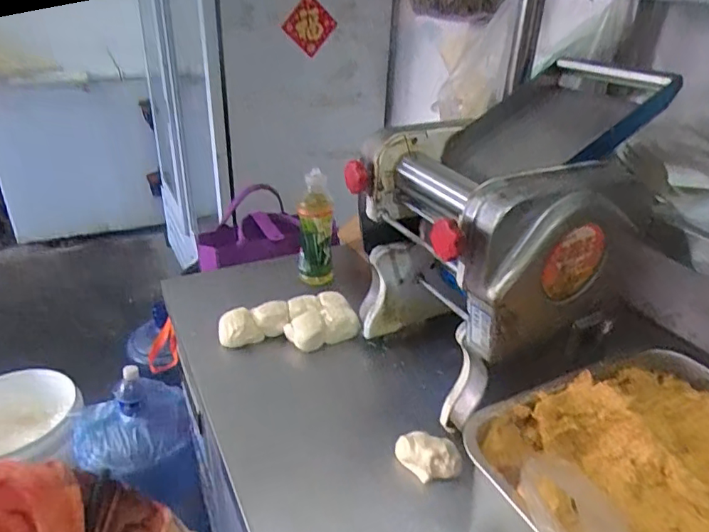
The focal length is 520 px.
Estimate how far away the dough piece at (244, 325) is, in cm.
87.5
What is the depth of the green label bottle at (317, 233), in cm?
103.7
